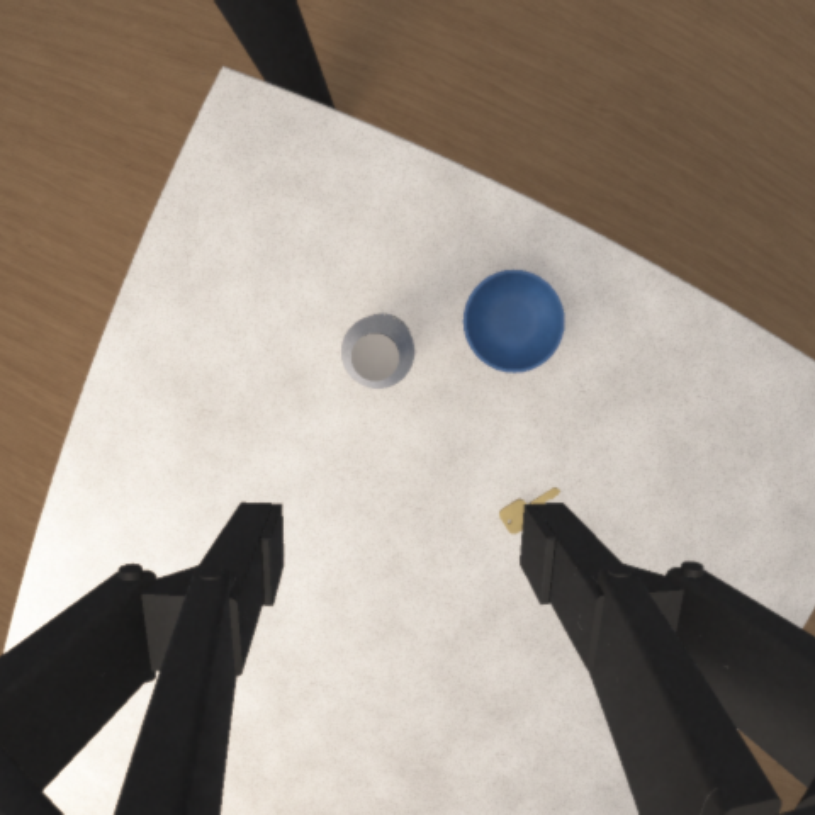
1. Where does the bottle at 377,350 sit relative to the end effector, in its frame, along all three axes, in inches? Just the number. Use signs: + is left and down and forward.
[0.0, -0.5, 10.8]
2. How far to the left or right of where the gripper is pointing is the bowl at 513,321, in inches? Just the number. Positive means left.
-4.6
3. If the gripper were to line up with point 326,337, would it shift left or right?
left
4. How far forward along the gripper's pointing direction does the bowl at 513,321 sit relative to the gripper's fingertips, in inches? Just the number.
16.7
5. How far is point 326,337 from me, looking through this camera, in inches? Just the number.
23.4
